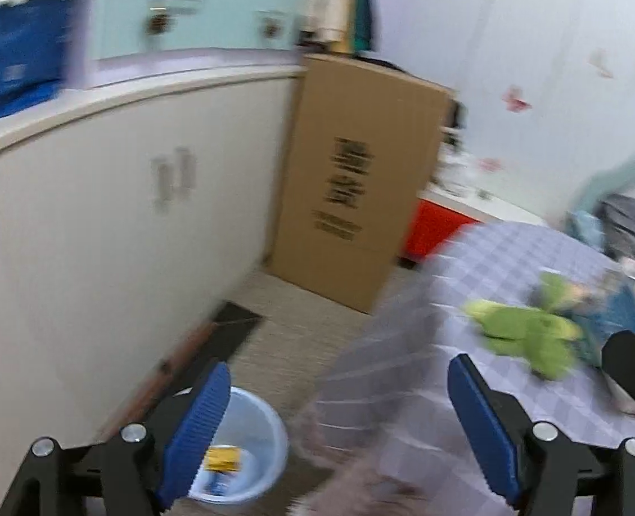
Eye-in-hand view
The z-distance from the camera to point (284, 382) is 0.976 meters.
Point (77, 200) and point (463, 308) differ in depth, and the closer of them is point (463, 308).
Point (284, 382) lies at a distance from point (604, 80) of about 1.846 meters.
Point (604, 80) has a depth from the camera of 1.009 meters.
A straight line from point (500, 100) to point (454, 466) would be 1.596 meters long.
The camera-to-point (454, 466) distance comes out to 0.185 meters.
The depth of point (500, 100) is 1.302 meters.
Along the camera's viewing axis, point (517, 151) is 1.385 meters out.
